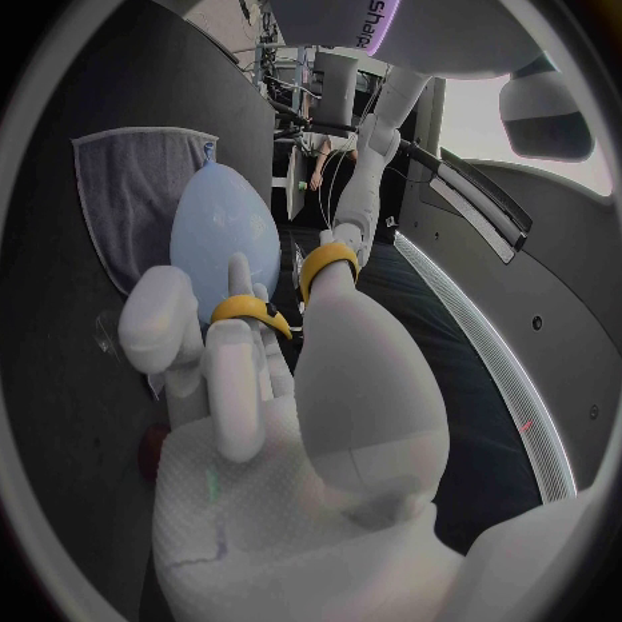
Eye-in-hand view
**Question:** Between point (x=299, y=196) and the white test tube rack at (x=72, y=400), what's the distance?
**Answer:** I can't tell, because I don't see any white test tube rack.

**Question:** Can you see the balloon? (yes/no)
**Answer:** Yes.

